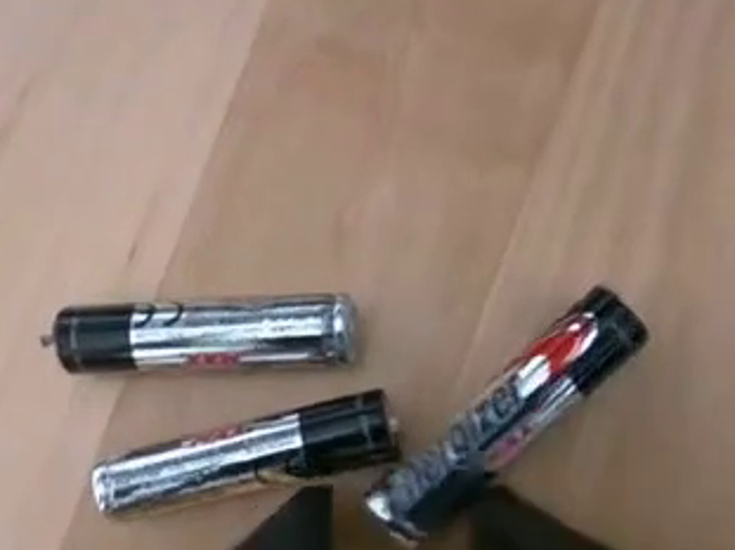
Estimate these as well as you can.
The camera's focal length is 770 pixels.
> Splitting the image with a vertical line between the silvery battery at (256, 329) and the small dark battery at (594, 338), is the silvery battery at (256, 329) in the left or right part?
left
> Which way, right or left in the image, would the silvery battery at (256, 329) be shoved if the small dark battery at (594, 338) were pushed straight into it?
left
